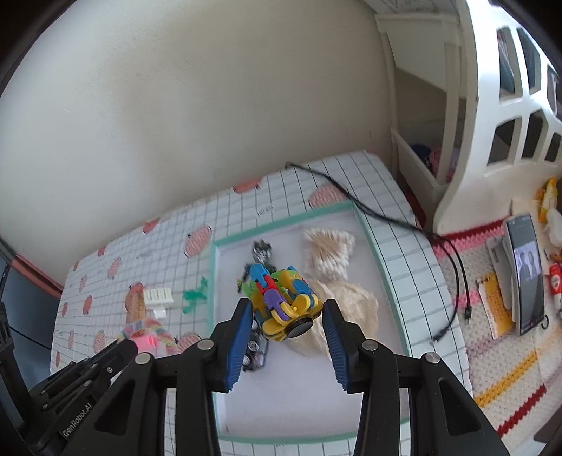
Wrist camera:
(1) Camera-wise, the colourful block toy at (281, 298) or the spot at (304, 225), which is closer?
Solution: the colourful block toy at (281, 298)
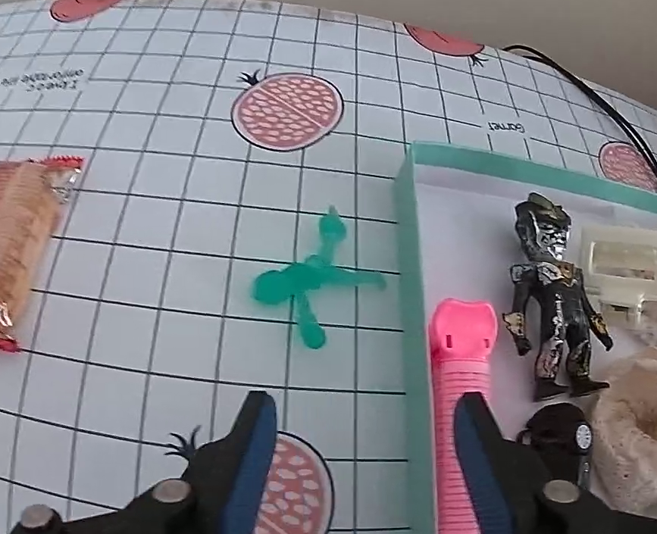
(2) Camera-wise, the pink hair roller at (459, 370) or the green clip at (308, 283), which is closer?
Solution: the pink hair roller
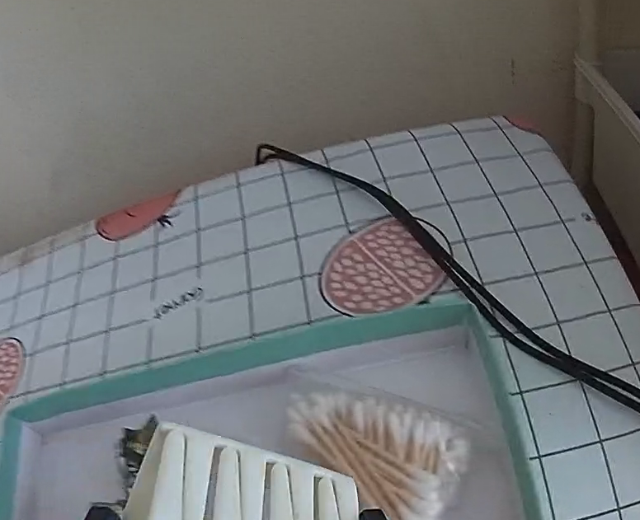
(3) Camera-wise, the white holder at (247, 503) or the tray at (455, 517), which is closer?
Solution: the white holder
